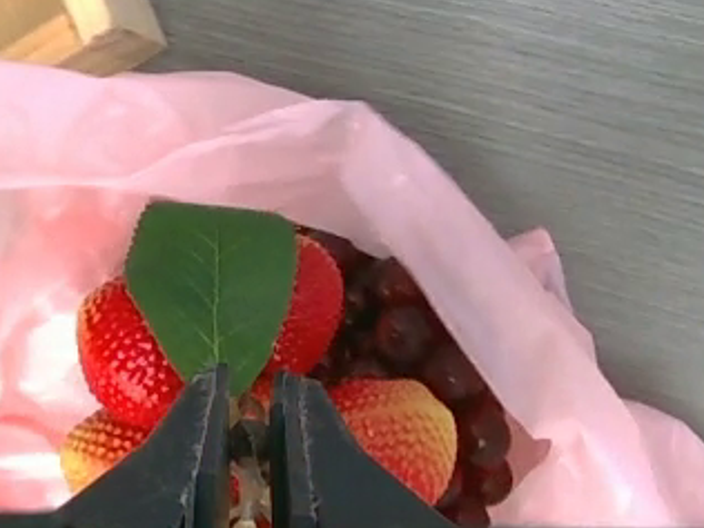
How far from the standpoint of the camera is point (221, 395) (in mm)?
131

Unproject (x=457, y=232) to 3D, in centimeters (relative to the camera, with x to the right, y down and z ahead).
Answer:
(3.1, -0.9, 26.1)

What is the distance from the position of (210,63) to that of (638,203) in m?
0.190

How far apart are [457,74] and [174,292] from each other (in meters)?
0.207

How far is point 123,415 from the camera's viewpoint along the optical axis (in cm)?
19.4

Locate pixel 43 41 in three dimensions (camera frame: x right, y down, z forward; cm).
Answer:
(-12.6, -9.1, 35.0)

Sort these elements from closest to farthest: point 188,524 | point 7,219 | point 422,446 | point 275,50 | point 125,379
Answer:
1. point 188,524
2. point 125,379
3. point 422,446
4. point 7,219
5. point 275,50

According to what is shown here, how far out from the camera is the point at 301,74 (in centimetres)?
37.7

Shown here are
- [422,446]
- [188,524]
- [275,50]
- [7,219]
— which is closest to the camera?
[188,524]

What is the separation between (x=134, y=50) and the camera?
0.378 m

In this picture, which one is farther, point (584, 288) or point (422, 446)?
point (584, 288)

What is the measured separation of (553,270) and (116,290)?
0.630 feet

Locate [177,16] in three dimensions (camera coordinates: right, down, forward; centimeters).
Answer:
(-7.9, -11.1, 39.0)

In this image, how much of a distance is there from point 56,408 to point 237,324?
10.8 cm

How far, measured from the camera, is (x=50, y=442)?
0.265 m

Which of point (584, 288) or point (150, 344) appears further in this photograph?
point (584, 288)

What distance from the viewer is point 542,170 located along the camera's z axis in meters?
0.356

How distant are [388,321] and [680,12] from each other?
16.6 centimetres

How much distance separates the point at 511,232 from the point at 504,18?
8.5 centimetres

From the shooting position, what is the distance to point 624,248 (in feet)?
1.150

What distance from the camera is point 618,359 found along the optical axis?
0.354 metres

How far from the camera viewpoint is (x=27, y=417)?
0.872ft
